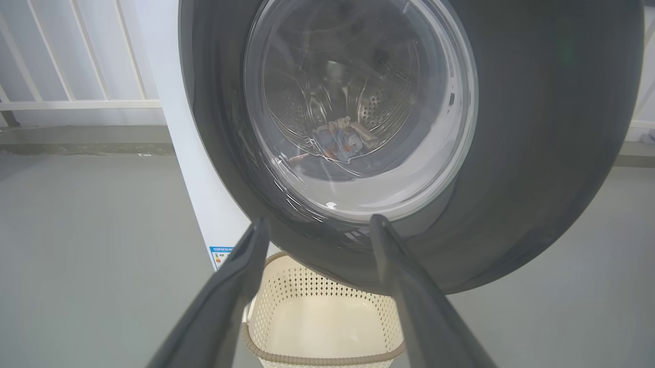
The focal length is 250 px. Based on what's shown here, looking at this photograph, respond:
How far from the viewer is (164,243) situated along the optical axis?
2.327 ft

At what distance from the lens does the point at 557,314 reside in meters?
0.55

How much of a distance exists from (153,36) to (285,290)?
526mm

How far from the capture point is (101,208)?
807 mm

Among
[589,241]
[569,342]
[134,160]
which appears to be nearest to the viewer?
[569,342]

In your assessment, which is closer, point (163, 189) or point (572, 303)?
point (572, 303)

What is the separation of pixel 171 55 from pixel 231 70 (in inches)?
3.38

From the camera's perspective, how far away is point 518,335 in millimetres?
514

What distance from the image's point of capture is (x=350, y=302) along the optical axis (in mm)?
573

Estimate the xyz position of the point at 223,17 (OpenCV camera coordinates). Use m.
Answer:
(-0.132, -0.210, 0.317)

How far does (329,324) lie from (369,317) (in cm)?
8.9

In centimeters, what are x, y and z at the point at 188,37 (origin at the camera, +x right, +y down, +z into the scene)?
(-18.2, -18.7, 32.2)

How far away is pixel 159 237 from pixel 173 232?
0.04 meters

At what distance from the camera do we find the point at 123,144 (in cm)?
108.5

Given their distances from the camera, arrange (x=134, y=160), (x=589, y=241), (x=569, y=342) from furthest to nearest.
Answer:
(x=134, y=160), (x=589, y=241), (x=569, y=342)

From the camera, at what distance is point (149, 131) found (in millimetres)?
1174

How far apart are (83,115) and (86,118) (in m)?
0.02

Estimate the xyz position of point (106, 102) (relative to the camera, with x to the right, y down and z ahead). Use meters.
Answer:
(-0.963, -0.333, 1.058)

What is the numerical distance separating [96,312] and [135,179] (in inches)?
22.44

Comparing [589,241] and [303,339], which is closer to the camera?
[303,339]

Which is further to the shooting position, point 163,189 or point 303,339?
point 163,189

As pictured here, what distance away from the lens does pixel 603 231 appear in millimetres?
815

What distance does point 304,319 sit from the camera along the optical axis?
1.791ft
